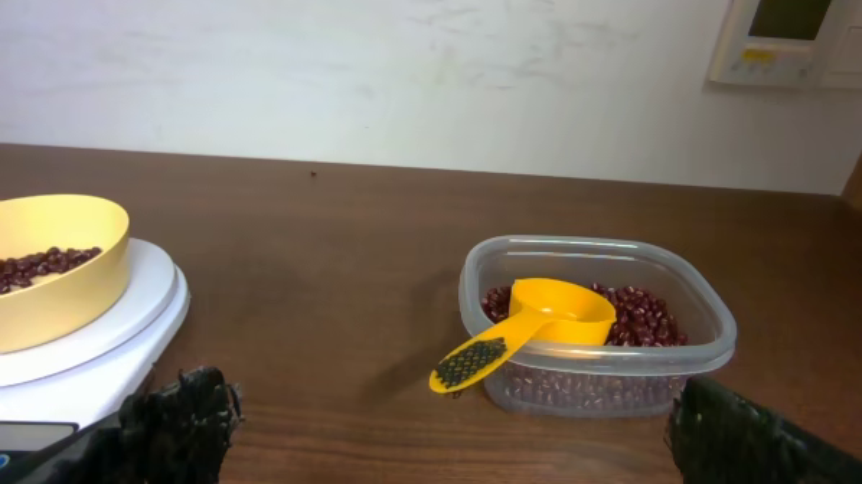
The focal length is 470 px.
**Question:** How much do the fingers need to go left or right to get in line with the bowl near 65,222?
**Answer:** For the bowl near 65,222: 10.8 in to the left.

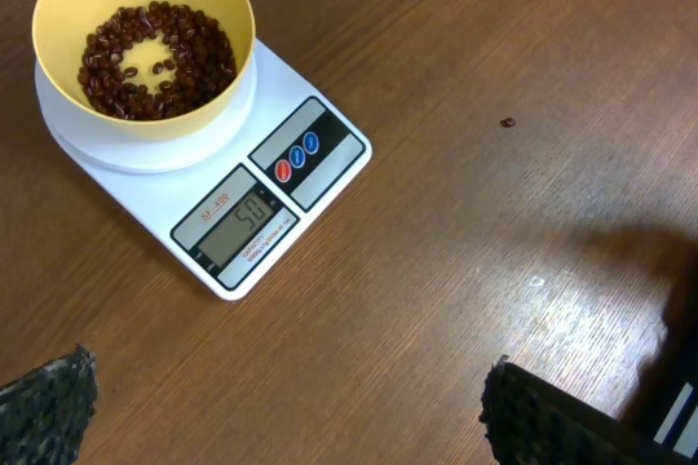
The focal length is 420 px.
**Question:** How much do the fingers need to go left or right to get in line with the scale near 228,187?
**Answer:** For the scale near 228,187: 1.8 in to the left.

